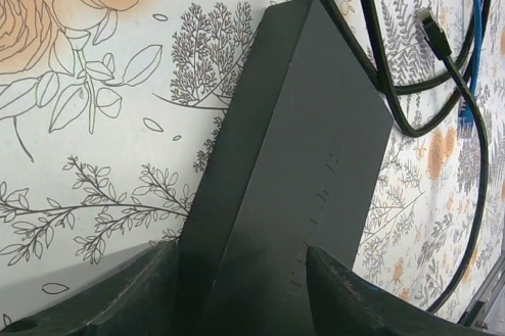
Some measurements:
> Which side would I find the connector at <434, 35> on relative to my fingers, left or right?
right
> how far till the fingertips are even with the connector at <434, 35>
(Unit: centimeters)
20.8
